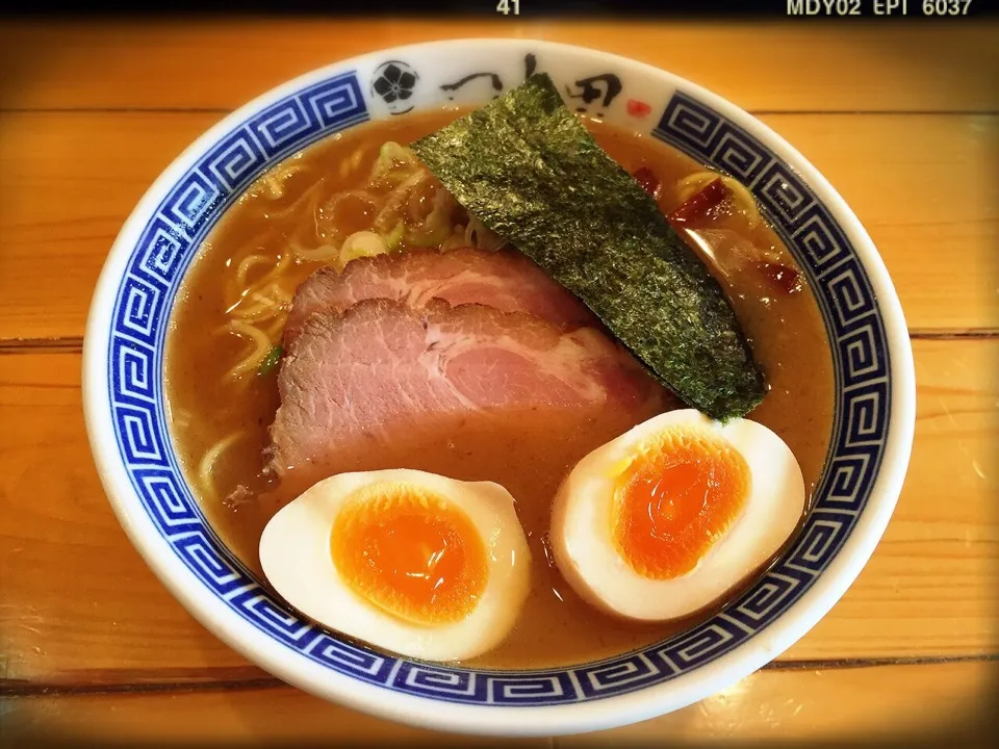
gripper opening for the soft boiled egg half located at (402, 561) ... 0.040 meters
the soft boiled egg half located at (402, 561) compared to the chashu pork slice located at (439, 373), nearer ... the soft boiled egg half
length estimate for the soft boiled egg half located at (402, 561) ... 0.060 meters
